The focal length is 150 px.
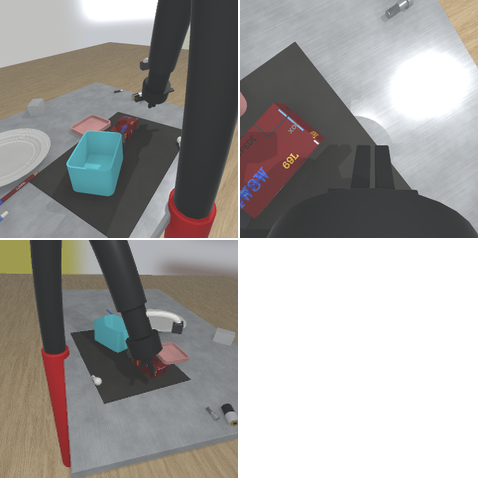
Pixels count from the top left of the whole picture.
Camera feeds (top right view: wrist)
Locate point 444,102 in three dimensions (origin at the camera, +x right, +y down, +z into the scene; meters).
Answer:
(0.111, -0.022, 0.183)

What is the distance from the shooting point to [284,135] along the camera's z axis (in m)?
0.16

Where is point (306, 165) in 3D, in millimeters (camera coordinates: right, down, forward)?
(-61, 53, 184)

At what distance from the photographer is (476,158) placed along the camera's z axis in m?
0.19

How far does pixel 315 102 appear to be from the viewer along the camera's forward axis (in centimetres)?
18.0

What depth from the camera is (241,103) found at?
0.17 metres

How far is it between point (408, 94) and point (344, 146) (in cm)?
10.3

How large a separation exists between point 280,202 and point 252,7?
23.5 cm

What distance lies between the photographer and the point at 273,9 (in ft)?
0.57

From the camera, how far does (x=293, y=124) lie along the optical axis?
0.16m

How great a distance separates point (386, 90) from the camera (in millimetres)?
182

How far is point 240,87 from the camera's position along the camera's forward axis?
17.9 cm

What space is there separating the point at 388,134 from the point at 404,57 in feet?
0.33

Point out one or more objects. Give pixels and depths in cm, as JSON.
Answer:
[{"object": "bolt", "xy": [400, 5], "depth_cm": 16.3}, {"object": "box", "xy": [265, 159], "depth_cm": 15.9}]
